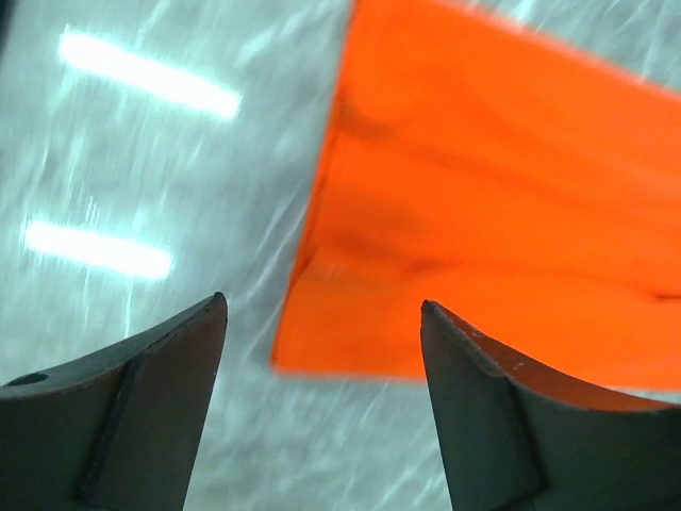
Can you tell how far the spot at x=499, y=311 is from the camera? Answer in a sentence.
It's roughly 31.0 cm from the lens.
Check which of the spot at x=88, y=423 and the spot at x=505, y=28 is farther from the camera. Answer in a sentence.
The more distant is the spot at x=505, y=28.
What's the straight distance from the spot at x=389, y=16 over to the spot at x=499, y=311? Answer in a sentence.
It comes to 21.3 cm.
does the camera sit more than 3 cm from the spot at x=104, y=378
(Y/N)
Y
